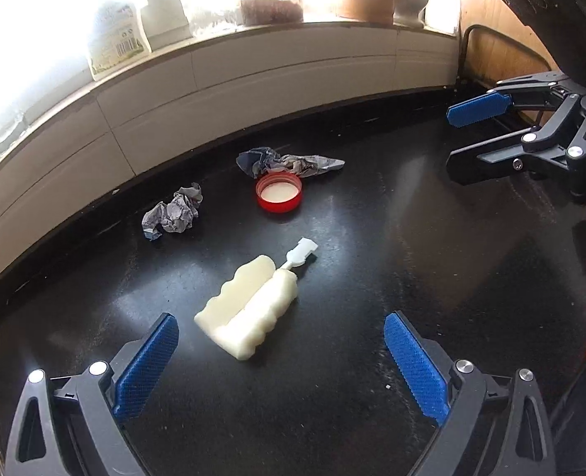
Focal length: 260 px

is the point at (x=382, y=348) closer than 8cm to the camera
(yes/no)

no

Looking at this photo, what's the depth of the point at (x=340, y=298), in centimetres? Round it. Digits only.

20

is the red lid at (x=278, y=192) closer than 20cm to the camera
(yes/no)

no

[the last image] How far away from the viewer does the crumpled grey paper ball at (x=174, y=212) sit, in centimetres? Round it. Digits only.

23

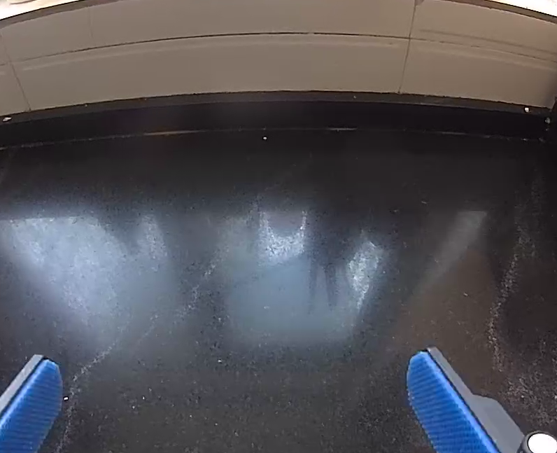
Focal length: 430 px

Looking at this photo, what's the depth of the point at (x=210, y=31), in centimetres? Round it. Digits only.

39

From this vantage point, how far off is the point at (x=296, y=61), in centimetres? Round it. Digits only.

42

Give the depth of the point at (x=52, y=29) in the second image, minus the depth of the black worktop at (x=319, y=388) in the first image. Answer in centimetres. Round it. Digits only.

21

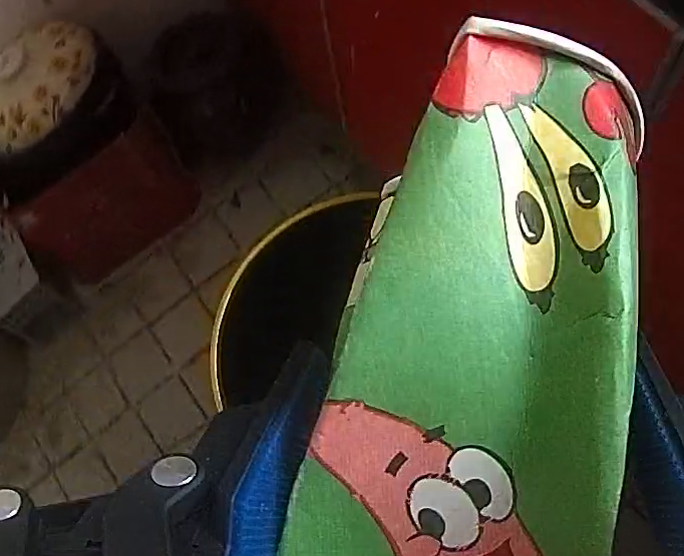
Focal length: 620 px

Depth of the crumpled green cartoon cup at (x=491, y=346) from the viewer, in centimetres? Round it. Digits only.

8

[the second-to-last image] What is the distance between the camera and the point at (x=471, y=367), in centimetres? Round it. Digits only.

30

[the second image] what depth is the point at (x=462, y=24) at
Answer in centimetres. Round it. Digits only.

38

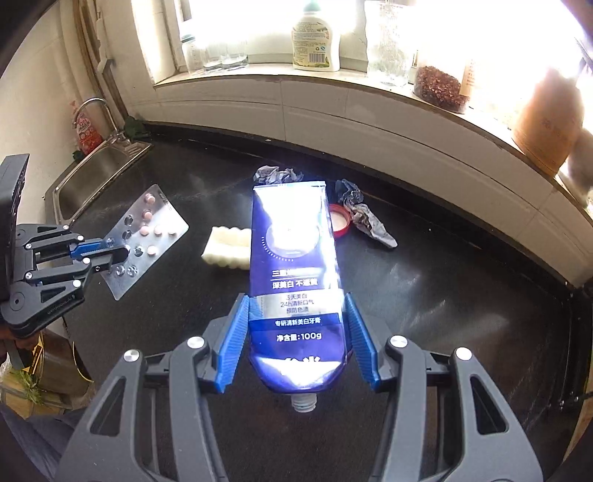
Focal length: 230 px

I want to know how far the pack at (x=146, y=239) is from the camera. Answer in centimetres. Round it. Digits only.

18

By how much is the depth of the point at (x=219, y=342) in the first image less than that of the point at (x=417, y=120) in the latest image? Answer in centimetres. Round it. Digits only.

8

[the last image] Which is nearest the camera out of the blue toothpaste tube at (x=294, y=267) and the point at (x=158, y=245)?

blue toothpaste tube at (x=294, y=267)

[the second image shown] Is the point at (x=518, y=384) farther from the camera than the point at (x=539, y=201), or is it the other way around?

point at (x=539, y=201)

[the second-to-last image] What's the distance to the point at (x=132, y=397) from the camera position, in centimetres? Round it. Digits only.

90

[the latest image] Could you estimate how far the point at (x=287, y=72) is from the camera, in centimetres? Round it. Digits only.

29

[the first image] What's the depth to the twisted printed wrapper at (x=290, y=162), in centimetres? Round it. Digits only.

26

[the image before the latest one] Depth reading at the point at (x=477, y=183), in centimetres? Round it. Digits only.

9

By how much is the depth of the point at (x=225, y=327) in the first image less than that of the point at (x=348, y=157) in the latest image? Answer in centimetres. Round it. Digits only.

18

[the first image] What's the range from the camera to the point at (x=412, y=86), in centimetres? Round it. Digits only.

35

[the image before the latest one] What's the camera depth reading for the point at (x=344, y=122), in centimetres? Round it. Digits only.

85

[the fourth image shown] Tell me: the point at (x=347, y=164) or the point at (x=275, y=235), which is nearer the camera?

point at (x=275, y=235)

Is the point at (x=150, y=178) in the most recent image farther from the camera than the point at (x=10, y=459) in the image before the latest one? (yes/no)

no

